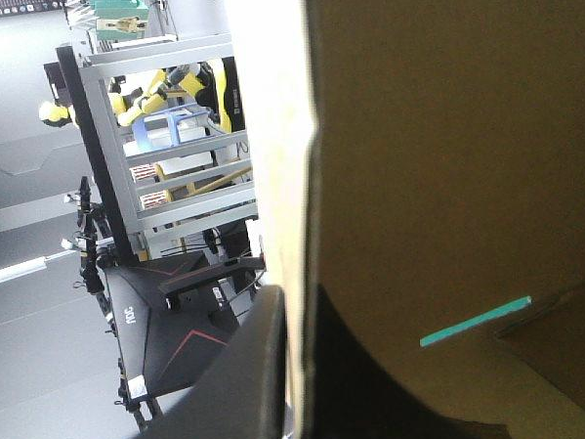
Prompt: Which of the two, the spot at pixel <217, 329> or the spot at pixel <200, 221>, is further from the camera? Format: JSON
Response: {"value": "spot at pixel <200, 221>"}

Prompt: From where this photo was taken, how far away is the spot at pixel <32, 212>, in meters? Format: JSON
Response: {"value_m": 5.08}

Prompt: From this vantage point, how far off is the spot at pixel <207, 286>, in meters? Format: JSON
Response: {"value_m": 2.60}

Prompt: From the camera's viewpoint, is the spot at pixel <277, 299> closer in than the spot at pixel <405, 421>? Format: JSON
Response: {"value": false}

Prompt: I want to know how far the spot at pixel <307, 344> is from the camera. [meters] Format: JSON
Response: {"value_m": 0.09}

